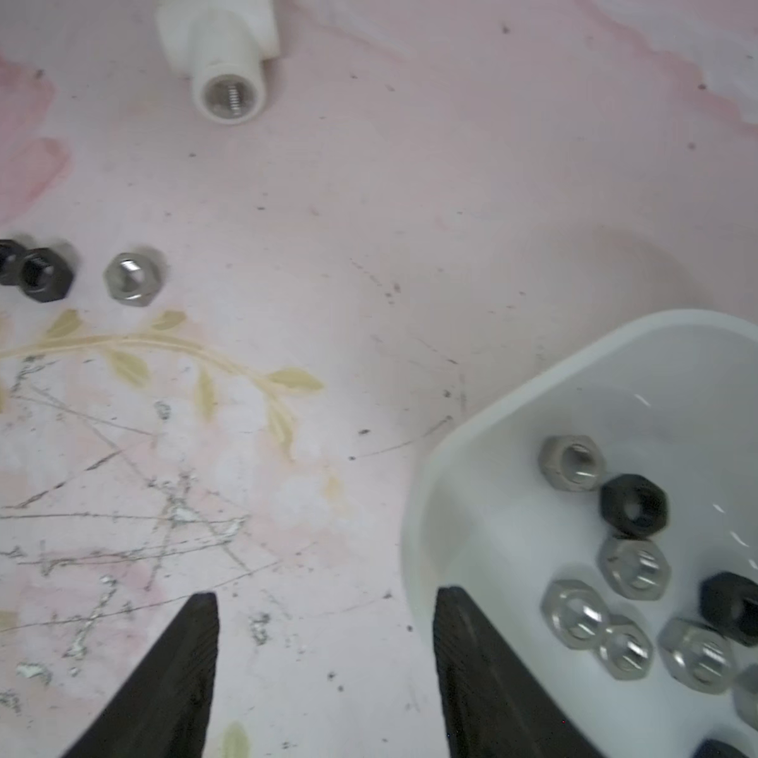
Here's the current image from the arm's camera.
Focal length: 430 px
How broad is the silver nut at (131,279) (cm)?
3.1 centimeters.
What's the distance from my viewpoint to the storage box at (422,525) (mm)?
210 millimeters.
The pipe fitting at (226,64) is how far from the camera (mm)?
228 millimeters.
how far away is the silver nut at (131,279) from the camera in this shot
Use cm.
23.3 centimeters.
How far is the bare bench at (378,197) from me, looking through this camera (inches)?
9.5 inches.
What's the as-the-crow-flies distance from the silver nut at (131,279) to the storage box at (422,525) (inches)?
7.7 inches.
